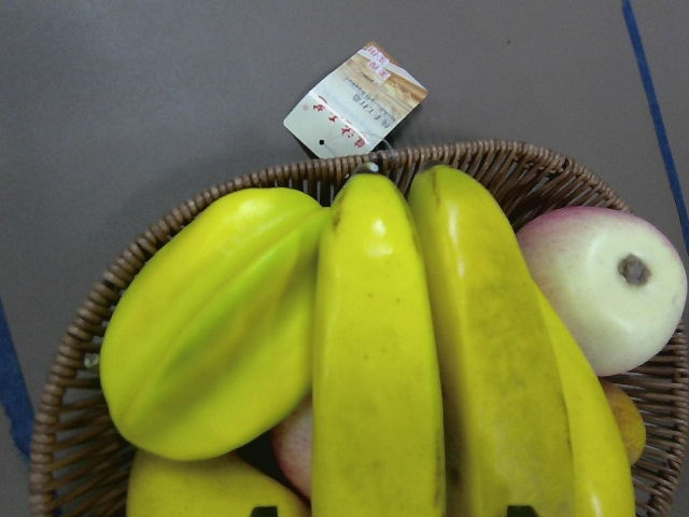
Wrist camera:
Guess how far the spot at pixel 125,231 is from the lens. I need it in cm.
about 21.7 centimetres
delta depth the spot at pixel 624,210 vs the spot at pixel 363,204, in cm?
about 11.3 centimetres
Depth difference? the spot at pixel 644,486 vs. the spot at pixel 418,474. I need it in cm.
about 12.5 centimetres
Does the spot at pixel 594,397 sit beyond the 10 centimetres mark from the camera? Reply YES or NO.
YES
